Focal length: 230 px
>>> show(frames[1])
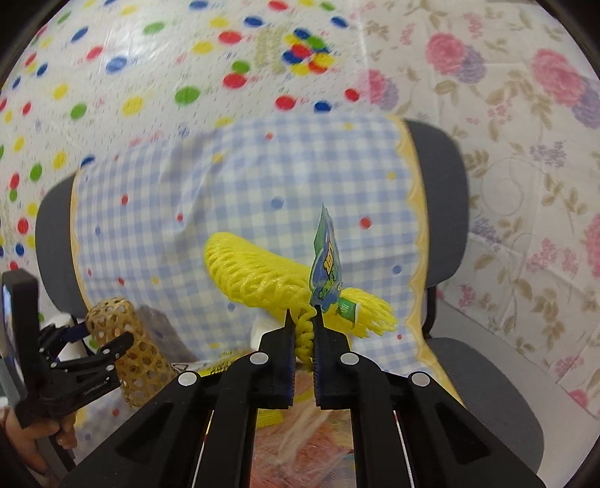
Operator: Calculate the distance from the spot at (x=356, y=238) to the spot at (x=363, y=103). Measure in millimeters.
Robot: Roughly 452mm
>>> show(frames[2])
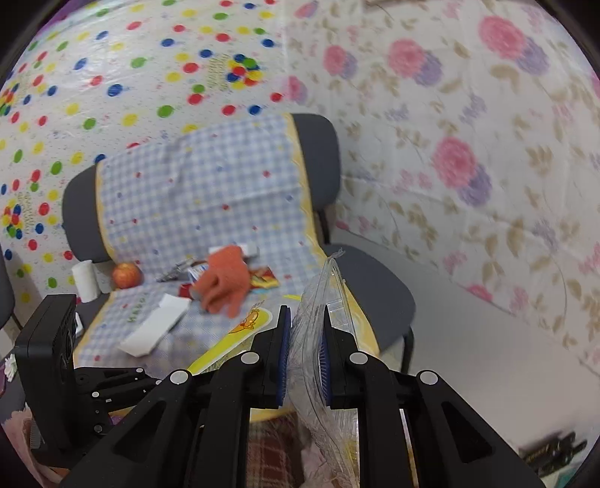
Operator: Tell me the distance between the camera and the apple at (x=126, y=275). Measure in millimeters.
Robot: Roughly 468mm
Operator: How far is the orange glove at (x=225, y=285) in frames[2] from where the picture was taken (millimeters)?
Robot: Roughly 363mm
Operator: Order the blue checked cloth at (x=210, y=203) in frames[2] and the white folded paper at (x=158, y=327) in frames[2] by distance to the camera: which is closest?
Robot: The white folded paper
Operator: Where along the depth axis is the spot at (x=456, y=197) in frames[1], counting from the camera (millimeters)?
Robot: Roughly 292mm
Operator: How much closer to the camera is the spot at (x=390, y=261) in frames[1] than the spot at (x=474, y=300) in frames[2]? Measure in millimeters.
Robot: 119mm
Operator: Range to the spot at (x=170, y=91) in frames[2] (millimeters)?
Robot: Roughly 505mm
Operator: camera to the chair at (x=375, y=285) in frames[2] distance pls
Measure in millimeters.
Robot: Roughly 403mm
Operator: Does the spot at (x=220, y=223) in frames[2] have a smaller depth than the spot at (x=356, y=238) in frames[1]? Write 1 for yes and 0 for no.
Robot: 0
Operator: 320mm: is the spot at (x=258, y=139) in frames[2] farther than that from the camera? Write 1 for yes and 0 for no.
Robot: 1
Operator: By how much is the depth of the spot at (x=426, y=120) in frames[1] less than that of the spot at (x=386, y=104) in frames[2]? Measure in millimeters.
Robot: 60mm
